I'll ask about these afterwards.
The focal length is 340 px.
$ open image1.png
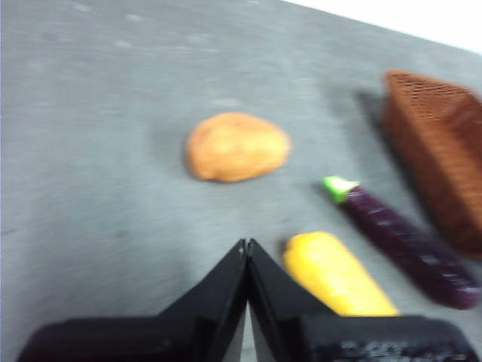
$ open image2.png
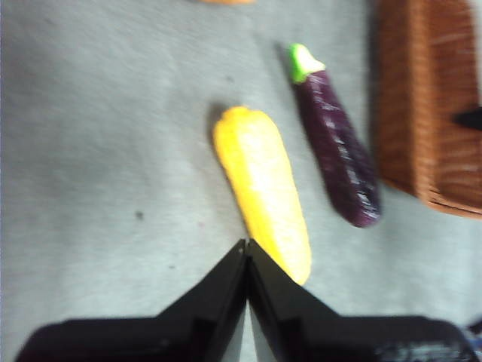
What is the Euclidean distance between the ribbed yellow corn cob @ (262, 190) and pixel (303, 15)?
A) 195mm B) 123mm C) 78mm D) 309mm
A
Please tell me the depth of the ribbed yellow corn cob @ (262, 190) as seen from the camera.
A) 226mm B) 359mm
A
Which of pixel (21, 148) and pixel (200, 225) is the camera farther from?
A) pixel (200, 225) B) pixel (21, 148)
A
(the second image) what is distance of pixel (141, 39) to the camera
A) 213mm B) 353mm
A
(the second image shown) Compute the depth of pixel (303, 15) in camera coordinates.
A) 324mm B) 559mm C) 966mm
A
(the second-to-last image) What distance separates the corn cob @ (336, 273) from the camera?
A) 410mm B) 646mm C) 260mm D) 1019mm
C
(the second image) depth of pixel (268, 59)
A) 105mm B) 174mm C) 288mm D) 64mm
C
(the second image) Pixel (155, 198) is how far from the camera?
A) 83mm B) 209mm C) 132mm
B
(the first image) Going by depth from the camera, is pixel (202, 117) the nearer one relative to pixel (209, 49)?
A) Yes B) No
A
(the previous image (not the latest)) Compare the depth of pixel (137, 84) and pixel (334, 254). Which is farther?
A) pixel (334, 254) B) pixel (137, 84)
B
